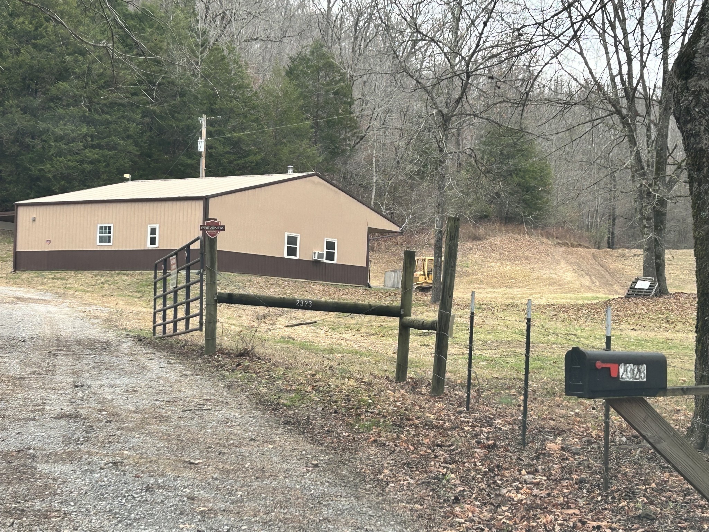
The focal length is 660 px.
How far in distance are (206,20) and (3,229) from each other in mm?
19835

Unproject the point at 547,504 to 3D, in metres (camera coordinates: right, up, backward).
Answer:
(1.34, -1.65, -4.54)

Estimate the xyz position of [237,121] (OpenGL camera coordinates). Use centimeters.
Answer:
(-758, 935, -4241)

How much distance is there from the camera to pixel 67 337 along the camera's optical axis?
1103 cm

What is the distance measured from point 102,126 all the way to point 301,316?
27318mm

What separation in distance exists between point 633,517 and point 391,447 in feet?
6.45

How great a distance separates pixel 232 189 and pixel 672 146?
2867 cm

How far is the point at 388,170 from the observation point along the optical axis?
2655cm

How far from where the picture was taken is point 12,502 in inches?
159

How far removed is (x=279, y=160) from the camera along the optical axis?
44156 millimetres

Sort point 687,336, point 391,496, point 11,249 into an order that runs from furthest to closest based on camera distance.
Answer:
point 11,249 → point 687,336 → point 391,496

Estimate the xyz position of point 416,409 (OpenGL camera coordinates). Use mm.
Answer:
(629, -1464, -6672)

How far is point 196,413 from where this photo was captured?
6.37m

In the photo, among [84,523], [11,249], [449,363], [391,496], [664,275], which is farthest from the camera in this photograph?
[11,249]

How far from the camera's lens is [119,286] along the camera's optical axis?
77.3 ft

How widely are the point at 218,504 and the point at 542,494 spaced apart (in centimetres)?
228

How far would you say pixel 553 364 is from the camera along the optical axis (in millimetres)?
11180

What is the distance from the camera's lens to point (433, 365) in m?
7.39

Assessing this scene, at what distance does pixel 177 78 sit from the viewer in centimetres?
823

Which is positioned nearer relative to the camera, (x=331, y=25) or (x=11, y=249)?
(x=11, y=249)

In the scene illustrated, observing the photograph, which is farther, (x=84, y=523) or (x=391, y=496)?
(x=391, y=496)

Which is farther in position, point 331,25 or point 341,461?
point 331,25

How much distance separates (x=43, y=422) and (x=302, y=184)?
23092 millimetres
